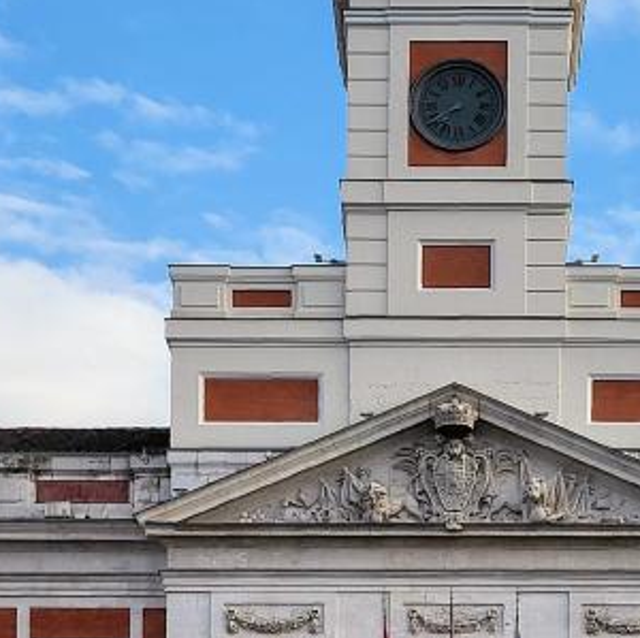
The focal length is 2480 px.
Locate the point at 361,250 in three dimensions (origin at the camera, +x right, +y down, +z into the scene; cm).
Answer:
(68, -112, 4079)

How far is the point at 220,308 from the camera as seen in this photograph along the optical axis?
4044 centimetres

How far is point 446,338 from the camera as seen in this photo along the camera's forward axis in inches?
1590

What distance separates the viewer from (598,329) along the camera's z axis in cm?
3999

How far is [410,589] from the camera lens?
1547 inches

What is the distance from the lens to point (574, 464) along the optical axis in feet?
128

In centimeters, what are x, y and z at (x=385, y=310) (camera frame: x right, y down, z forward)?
(106, -14, 4048)

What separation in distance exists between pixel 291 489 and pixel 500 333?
426 cm

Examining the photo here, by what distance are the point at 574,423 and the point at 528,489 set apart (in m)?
1.53

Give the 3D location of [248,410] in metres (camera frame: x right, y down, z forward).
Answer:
(-1.16, 1.49, 40.34)

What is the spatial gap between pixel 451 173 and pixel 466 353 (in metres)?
3.06

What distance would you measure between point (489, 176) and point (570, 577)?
6.84 metres

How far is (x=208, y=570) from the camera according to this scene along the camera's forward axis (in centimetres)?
3961

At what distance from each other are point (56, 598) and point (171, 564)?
2139 mm

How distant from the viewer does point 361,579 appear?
3935 cm

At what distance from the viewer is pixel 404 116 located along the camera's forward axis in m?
41.4

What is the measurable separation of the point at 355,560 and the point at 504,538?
2.40 m

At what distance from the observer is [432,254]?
40875mm
